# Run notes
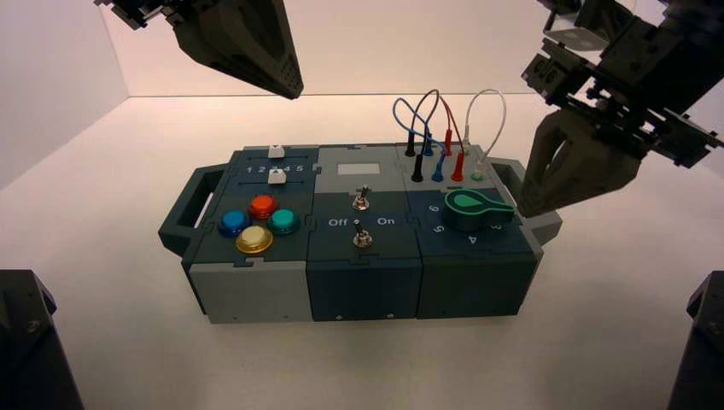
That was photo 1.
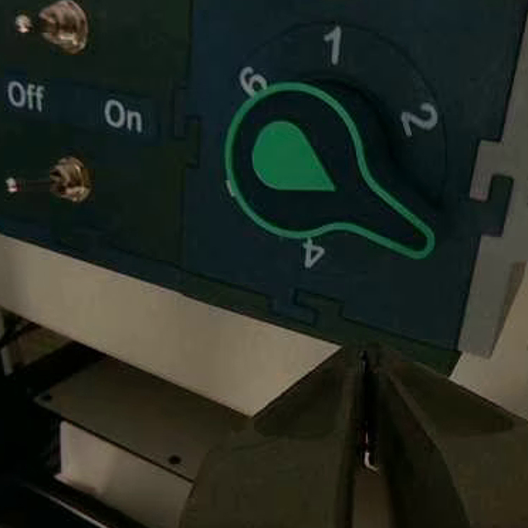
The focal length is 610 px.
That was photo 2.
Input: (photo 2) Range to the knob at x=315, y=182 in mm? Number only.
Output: 160
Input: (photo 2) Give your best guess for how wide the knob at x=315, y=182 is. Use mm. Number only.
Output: 50
